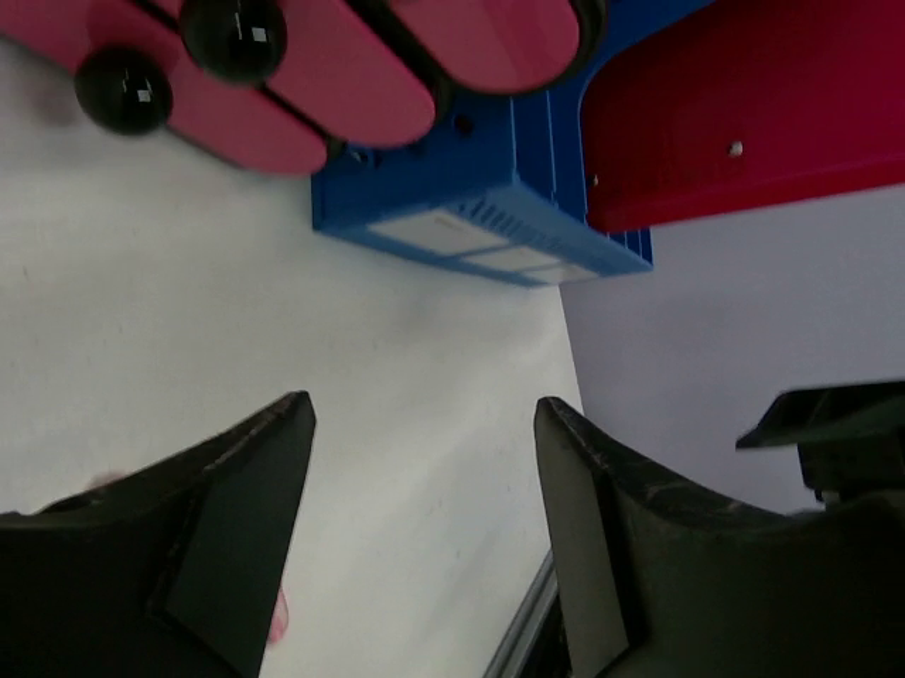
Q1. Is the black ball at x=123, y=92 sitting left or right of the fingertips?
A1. left

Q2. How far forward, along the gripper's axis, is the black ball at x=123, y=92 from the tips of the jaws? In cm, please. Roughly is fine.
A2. 11 centimetres

